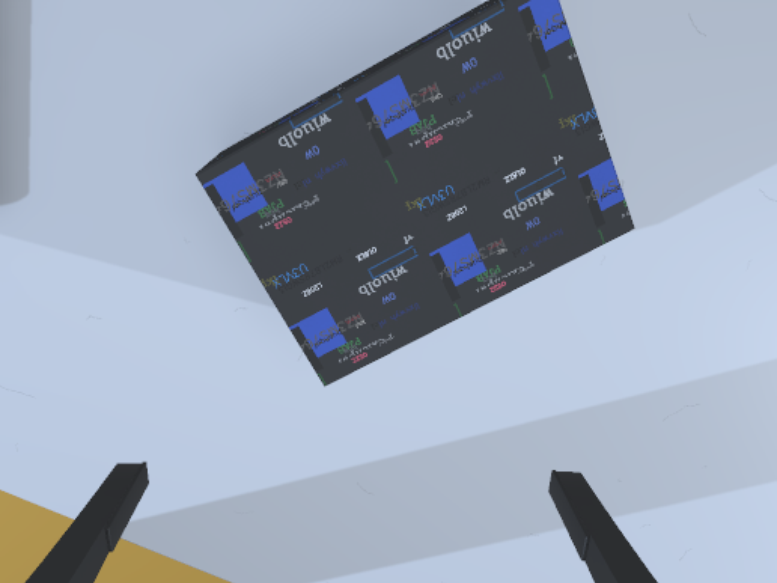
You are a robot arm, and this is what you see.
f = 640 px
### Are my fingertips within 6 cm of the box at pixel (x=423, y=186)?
No

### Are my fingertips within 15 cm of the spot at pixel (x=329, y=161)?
Yes

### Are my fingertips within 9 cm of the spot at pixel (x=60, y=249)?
No

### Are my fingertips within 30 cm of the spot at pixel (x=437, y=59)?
Yes

